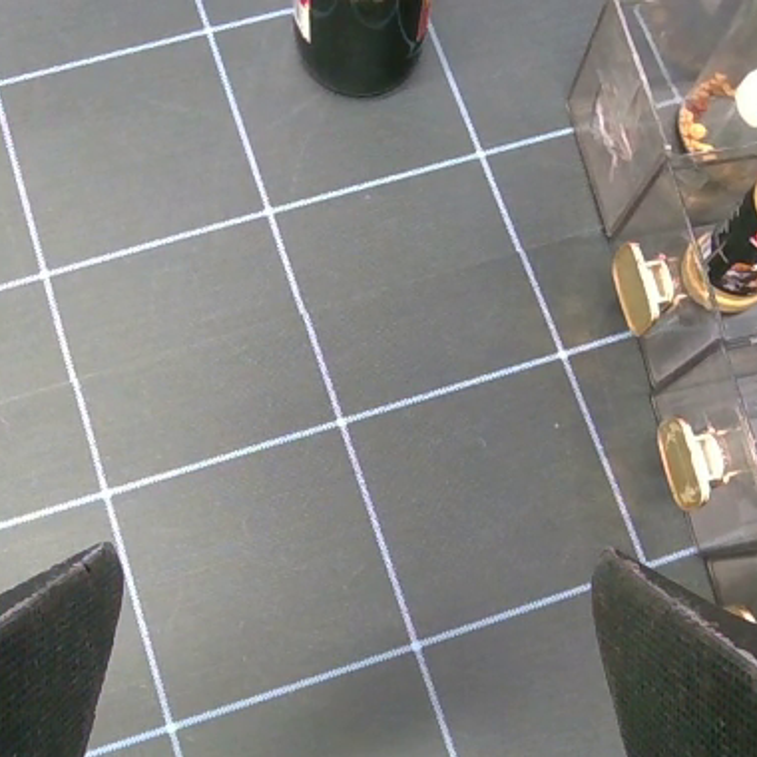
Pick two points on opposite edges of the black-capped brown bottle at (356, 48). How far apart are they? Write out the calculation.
True size ≈ 5.8 cm
Endpoints: (299, 48), (421, 48)
Size in pixels = 421 - 299 = 122 px
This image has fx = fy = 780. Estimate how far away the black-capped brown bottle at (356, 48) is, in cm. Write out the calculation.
Depth = focal length × true size / size in pixels = 780 × 5.8 / 122 = 37.1 cm
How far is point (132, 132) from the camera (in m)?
0.376
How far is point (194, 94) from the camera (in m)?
0.381
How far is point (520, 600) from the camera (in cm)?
34.2
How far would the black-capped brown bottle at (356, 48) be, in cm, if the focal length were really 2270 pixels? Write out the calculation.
Depth = focal length × true size / size in pixels = 2270 × 5.8 / 122 = 107.9 cm
